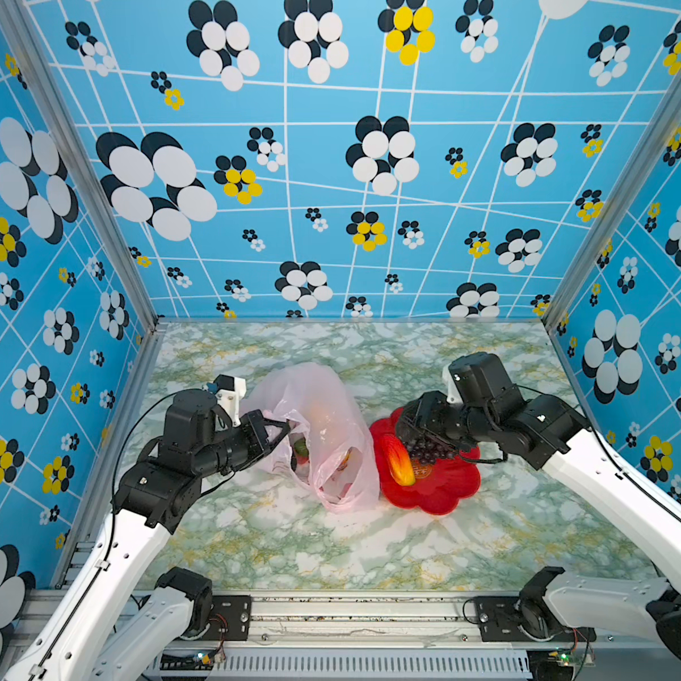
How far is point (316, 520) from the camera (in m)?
0.868
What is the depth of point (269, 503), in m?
0.894
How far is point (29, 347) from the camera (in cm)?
77.7
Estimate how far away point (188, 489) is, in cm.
51.2
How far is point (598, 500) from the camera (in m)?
0.465
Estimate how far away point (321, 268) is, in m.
1.144
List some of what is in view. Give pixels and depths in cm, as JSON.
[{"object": "aluminium front rail frame", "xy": [294, 637], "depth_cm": 74.0}]
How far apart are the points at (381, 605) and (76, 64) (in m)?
1.160
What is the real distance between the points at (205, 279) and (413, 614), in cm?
94.0
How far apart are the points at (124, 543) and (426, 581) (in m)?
0.577
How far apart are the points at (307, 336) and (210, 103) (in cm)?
60.2
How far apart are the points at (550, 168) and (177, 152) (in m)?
0.817
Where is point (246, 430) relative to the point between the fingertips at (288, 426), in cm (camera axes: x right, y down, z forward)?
-5.5, -0.8, -8.7
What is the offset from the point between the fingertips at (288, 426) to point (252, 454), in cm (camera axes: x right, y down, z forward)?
-4.5, 2.7, -9.1
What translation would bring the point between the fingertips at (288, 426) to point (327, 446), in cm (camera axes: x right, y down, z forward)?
6.8, 5.6, 10.5
